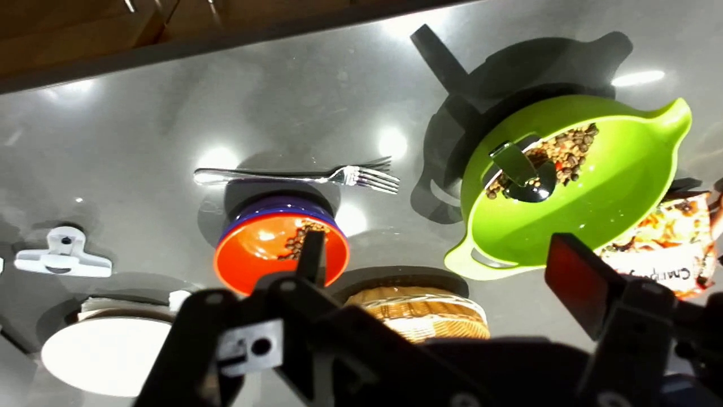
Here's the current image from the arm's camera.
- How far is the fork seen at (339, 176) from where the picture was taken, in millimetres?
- 432 millimetres
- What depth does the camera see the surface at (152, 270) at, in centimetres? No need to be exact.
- 49 centimetres
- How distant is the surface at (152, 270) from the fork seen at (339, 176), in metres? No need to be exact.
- 0.25 metres
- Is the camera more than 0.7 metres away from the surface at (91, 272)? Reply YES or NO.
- NO
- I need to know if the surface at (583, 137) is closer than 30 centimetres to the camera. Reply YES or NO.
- NO
